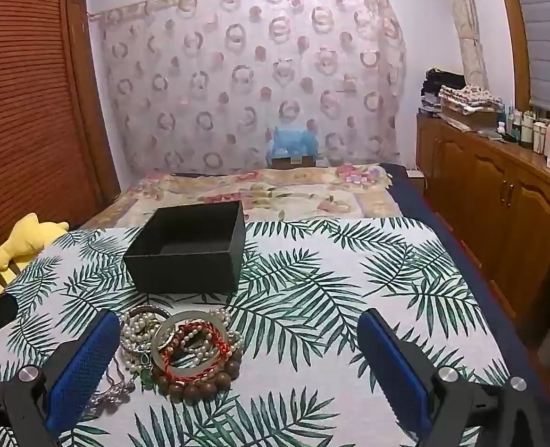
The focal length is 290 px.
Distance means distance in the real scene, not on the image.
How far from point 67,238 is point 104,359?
53.1 cm

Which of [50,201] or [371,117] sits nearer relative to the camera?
[50,201]

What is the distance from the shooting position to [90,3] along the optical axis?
1562mm

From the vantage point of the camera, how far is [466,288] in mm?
283

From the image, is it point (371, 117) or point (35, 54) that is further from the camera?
point (371, 117)

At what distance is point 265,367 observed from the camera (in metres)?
0.232

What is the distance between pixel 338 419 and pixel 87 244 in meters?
0.485

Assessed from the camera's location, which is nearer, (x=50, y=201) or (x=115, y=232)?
(x=115, y=232)

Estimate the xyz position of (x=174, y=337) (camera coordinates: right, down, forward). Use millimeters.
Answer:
(-91, 106, 242)

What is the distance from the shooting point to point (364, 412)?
18.4 centimetres

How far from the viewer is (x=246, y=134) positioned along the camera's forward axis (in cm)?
213.7

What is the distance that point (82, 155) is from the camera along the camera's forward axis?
3.901 feet

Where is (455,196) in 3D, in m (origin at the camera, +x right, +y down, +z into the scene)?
(1.128, -0.173, 1.544)

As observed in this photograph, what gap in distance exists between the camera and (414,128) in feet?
6.640

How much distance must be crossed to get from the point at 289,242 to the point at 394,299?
16.9 centimetres

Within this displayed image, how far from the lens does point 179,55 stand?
1.845m

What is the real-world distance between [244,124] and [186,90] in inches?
20.60
